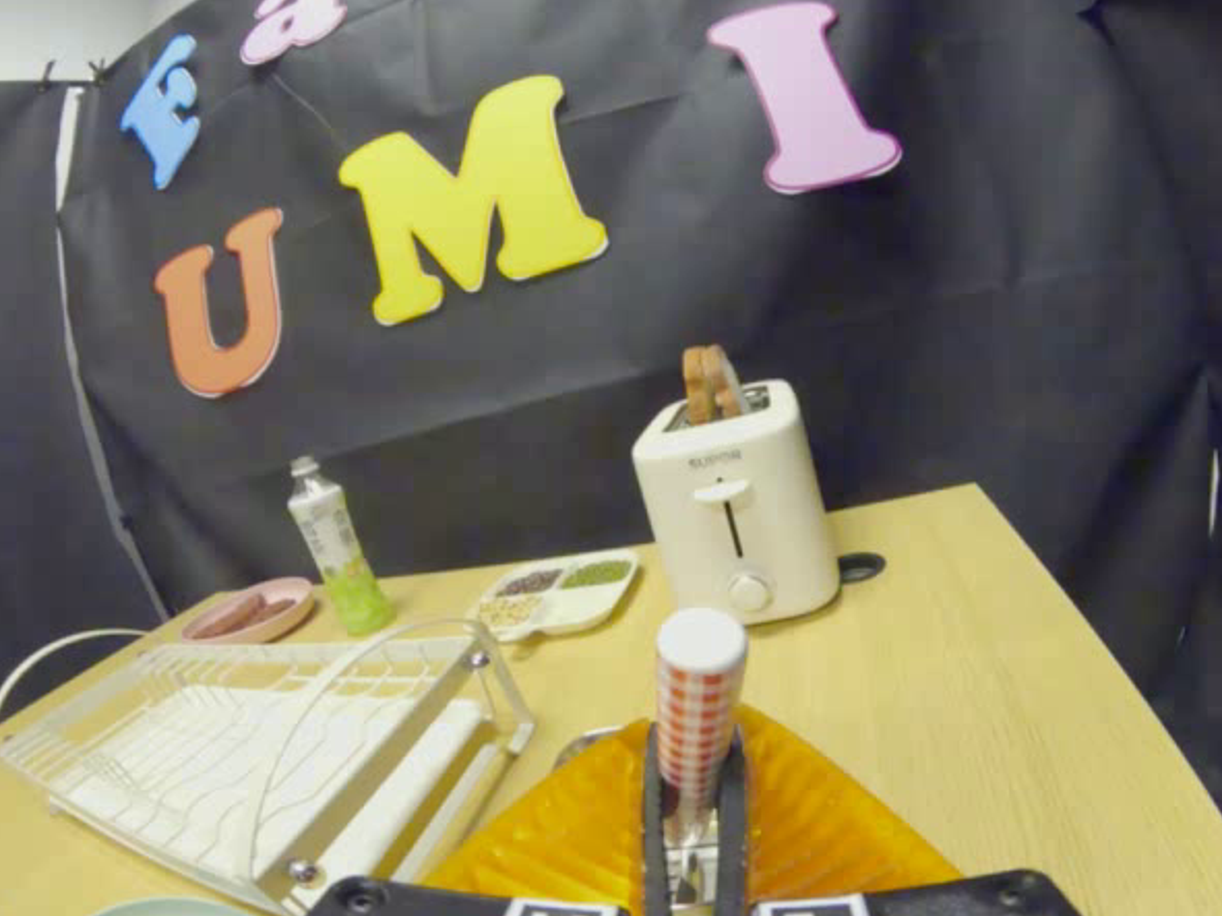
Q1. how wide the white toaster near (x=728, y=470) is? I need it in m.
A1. about 0.12 metres

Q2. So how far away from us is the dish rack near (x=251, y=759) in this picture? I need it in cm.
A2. about 36 centimetres

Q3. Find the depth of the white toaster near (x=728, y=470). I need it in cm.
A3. about 44 centimetres

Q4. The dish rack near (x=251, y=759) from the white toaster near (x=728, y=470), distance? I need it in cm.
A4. about 43 centimetres

